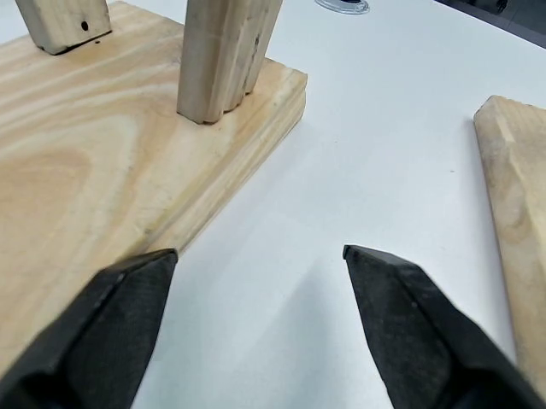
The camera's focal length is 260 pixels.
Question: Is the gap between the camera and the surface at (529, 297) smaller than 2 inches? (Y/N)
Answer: N.

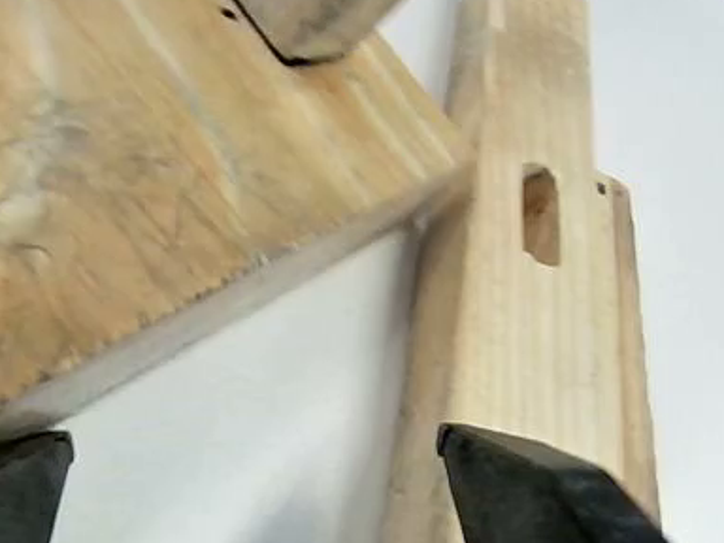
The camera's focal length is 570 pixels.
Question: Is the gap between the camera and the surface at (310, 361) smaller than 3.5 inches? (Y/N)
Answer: N.

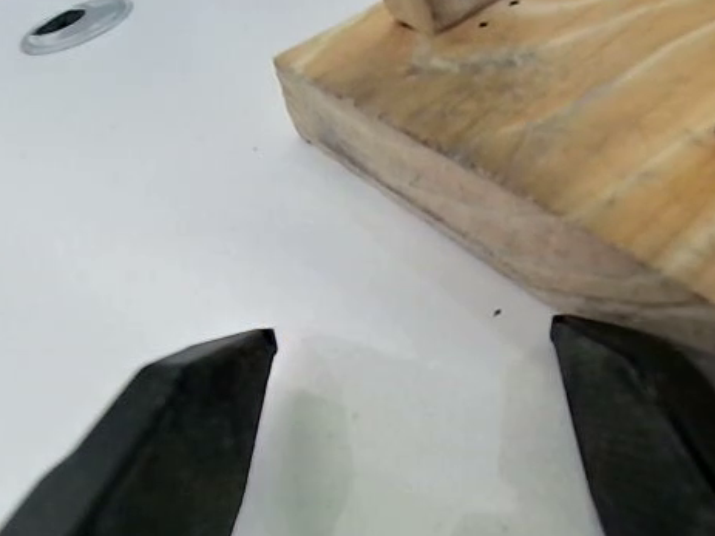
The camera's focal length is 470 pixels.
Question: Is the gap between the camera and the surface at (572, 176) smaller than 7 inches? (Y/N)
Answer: Y.

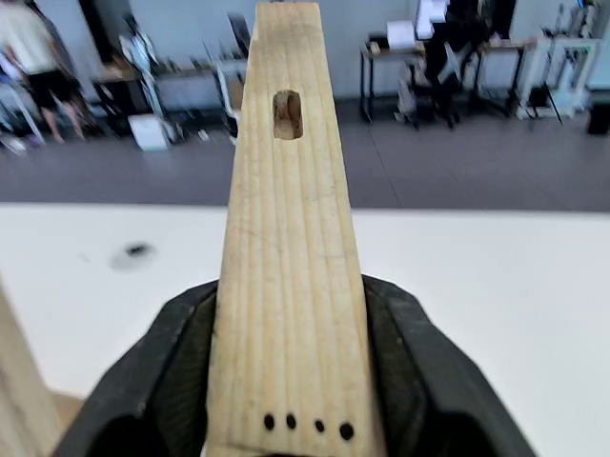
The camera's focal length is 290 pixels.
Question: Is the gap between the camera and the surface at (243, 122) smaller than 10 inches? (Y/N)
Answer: Y.

